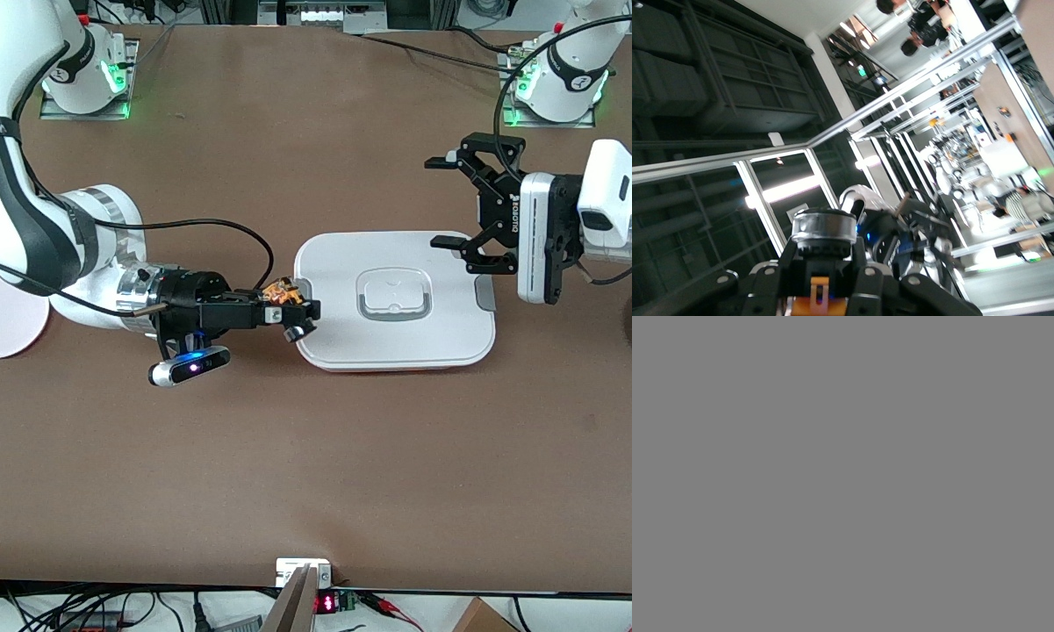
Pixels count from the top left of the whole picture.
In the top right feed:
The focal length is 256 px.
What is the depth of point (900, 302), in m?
0.10
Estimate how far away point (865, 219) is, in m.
0.36
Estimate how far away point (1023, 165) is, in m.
2.21
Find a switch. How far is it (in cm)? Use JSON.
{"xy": [822, 247], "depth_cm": 13.5}
